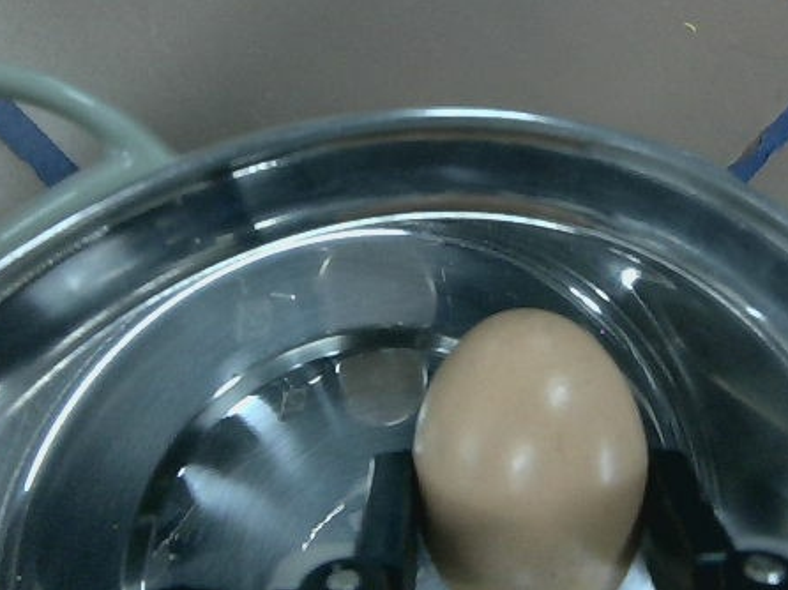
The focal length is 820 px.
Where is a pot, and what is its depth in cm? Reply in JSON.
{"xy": [151, 389], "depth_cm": 19.8}
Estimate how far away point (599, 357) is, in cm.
15.7
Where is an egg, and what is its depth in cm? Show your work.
Pixel: (532, 446)
Opposite edges: (417, 470), (645, 470)
Size in the image = 645 - 417 = 228 px
Actual size ≈ 4.1 cm
Distance from the camera = focal length × actual size / size in the image = 820 × 4.1 / 228 = 14.7 cm
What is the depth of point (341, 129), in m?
0.142
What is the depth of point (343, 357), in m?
0.225
